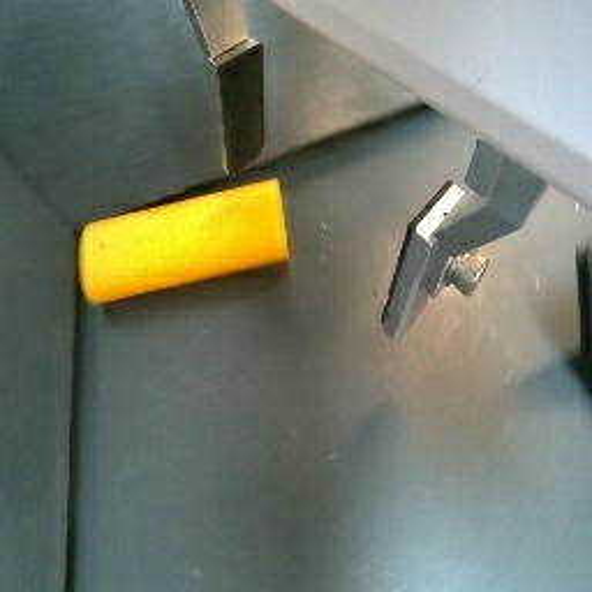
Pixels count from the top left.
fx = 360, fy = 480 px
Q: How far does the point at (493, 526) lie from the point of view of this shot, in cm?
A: 12.7 centimetres
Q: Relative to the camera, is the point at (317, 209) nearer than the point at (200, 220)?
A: nope
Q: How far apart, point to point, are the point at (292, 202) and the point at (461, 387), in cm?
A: 11.4 centimetres
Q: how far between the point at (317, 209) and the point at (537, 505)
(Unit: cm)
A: 14.1 centimetres
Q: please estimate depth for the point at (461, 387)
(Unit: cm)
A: 15.1 centimetres
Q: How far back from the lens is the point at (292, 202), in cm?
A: 20.9 centimetres
